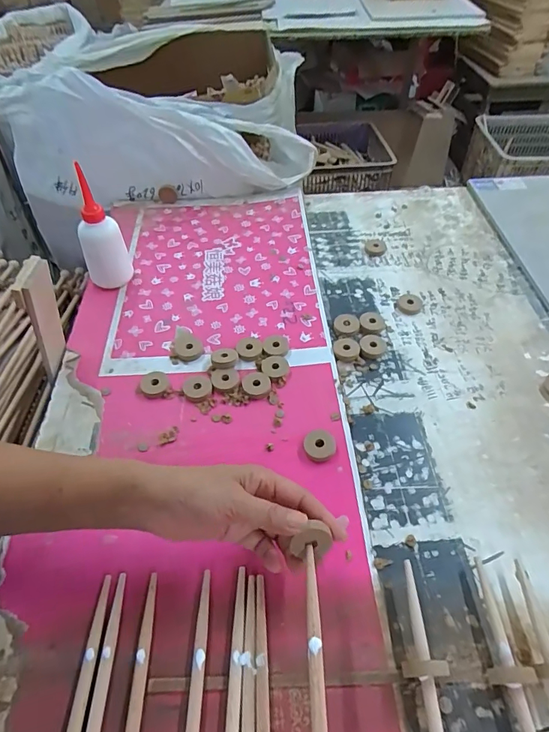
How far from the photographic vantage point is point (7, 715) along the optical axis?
1.099 feet

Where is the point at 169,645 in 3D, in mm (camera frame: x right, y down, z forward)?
(-88, 236, 364)

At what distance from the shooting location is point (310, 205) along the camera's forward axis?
785mm

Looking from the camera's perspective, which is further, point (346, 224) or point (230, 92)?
point (230, 92)

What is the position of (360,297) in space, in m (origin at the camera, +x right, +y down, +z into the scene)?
(0.127, -0.102, 0.640)

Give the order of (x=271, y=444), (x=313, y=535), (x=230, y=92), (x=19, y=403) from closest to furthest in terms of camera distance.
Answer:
(x=313, y=535)
(x=271, y=444)
(x=19, y=403)
(x=230, y=92)

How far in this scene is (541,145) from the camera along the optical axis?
1782mm

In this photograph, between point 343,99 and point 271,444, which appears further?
point 343,99

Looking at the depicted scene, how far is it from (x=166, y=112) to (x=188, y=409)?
0.528 meters

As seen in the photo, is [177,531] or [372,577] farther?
[372,577]

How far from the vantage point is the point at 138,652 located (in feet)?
1.160

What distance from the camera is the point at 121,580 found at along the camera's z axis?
39.2 cm

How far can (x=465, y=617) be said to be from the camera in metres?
0.382

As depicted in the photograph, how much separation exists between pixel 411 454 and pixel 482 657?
0.620 ft

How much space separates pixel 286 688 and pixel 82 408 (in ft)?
1.190

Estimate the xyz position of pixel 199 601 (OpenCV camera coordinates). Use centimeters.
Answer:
(-6.7, 21.0, 38.4)

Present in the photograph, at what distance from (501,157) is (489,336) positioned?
1359mm

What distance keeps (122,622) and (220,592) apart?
0.085 metres

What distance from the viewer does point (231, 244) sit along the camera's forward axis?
0.721 meters

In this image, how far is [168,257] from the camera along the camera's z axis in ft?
2.298

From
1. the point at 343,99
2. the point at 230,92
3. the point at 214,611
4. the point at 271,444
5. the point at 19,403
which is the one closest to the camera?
the point at 214,611

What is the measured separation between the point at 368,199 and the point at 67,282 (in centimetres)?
62.5

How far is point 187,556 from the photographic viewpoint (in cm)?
40.4
